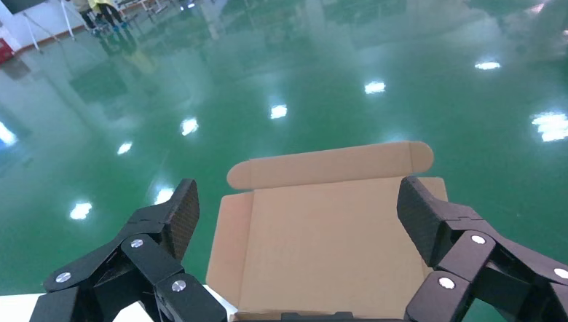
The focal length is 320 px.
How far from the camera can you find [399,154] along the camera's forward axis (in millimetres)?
495

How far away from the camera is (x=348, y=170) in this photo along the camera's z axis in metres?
0.523

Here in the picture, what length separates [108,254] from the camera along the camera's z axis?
0.097 meters

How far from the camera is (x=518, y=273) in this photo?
92 millimetres

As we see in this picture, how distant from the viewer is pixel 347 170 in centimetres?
52.3
